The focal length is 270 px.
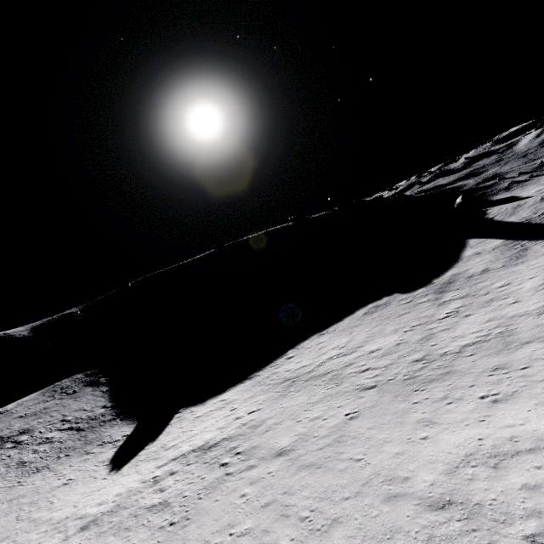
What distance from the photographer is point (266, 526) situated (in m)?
10.5

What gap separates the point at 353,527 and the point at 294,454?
5360 millimetres

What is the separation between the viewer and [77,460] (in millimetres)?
26656

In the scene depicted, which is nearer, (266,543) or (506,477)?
(506,477)

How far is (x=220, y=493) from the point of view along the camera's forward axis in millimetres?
13703

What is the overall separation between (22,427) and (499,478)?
49.6 meters

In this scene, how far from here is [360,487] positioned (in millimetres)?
10391

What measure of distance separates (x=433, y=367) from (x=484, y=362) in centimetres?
255

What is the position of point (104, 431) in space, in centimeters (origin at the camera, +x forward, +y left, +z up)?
(3120, 1926, -1828)

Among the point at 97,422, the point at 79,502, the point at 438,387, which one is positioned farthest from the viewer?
the point at 97,422

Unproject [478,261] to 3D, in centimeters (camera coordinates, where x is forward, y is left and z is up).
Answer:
(3369, -2563, 132)

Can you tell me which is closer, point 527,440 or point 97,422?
point 527,440

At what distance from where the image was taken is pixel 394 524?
859cm

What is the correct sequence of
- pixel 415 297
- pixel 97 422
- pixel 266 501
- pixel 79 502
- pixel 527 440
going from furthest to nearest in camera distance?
1. pixel 97 422
2. pixel 415 297
3. pixel 79 502
4. pixel 266 501
5. pixel 527 440

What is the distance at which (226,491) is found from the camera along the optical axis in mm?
13625

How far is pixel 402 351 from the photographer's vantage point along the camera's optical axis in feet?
66.1

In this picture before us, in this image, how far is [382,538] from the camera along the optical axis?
27.3 feet

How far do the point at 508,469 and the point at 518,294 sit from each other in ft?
59.0

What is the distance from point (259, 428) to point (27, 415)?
4046 cm

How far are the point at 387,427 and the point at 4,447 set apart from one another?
43.0 metres

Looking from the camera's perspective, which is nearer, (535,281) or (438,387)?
(438,387)

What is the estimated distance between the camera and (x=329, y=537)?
9.04 meters

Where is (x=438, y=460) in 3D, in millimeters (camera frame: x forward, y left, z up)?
(10117, -6181, -7003)
